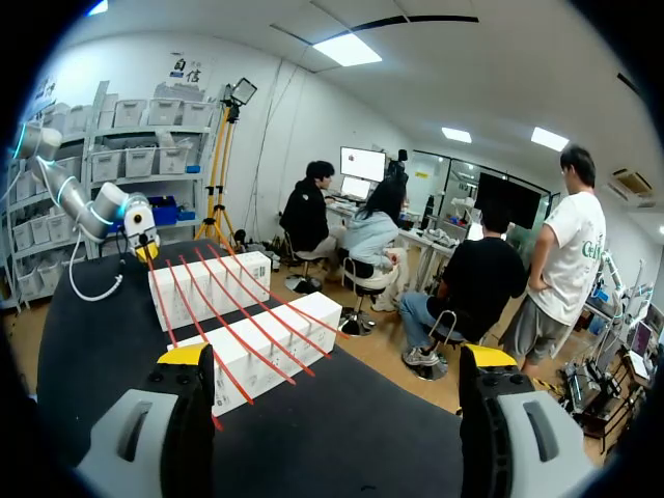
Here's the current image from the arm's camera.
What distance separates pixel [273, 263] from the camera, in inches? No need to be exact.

Approx. 90in

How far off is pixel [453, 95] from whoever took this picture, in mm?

Approx. 2093mm

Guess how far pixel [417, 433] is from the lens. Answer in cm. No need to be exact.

Approx. 24cm

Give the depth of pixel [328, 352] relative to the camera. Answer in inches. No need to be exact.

Approx. 16in

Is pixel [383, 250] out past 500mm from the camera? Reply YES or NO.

YES

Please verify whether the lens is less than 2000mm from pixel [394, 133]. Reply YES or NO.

NO

